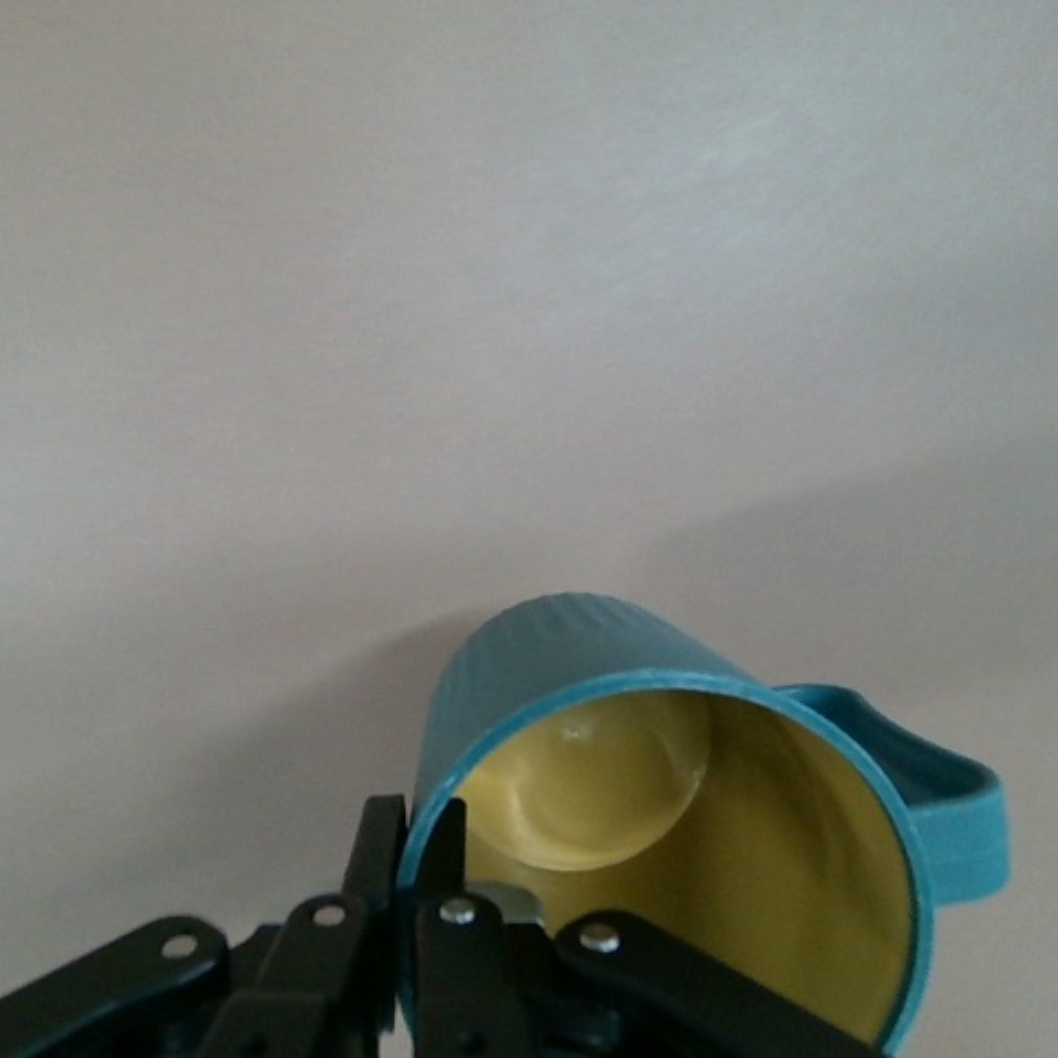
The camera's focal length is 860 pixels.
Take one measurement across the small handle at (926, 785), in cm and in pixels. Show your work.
Real size ≈ 5.2 cm
Edges: (861, 696), (1001, 886)
Size in pixels = √((1001 - 861)² + (886 - 696)²) = 236 px
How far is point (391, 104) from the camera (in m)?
0.282
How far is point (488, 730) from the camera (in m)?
0.129
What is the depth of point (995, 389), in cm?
29.8
